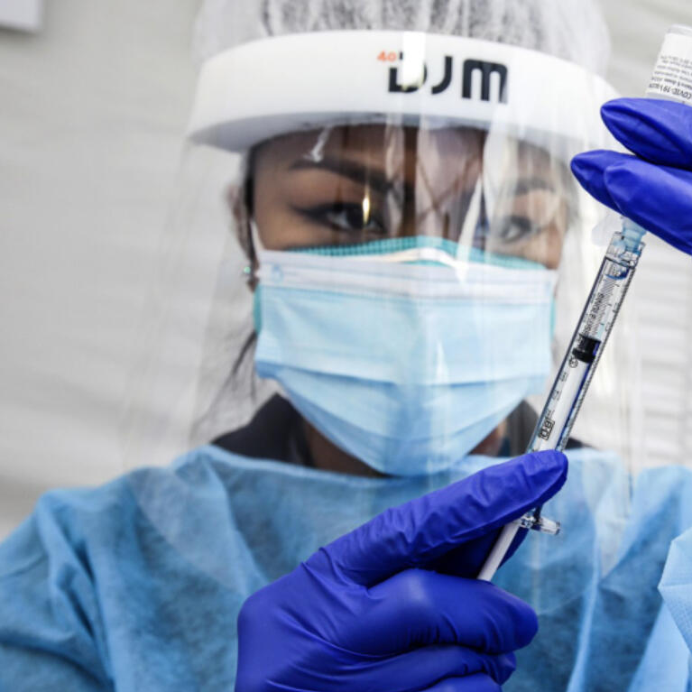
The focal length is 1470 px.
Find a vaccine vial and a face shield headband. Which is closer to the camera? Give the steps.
Vaccine vial: at (687, 67), depth ≈ 55.5 cm
Face shield headband: at (393, 87), depth ≈ 67.9 cm
Comparison: 55.5 < 67.9
Closer: vaccine vial
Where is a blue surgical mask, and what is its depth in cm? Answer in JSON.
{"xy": [403, 346], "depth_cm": 69.4}
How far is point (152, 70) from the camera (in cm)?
89.7
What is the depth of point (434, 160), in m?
0.696
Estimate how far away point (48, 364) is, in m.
0.887
